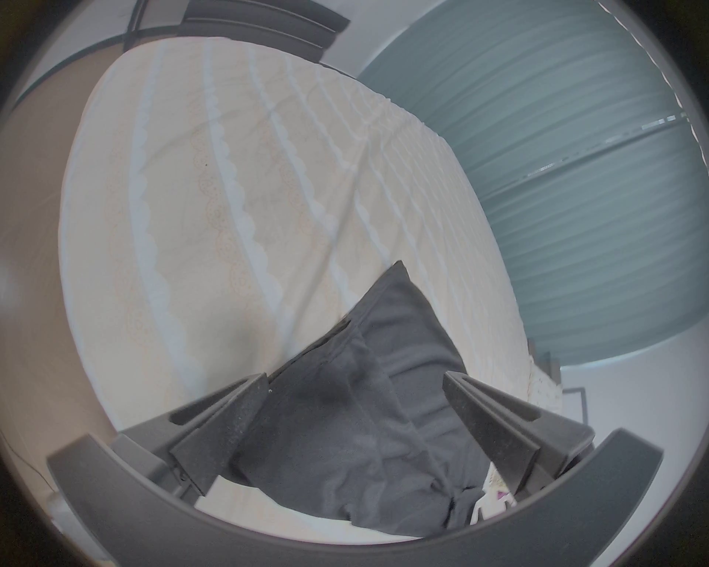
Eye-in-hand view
> Work out how far the point at (365, 400) is from the camera's viewpoint. Reply in plain English.
Estimated at 0.162 metres.
> Is it the point at (221, 138) or the point at (417, 432) that's farther from the camera? Reply in plain English.
The farther one is the point at (417, 432).
> Which is farther away in this picture, the point at (208, 174) or the point at (421, 299)? Reply in plain English.
That's the point at (421, 299).
> What's the camera's distance to the point at (303, 280)? Reply in plain English.
0.161 metres from the camera.
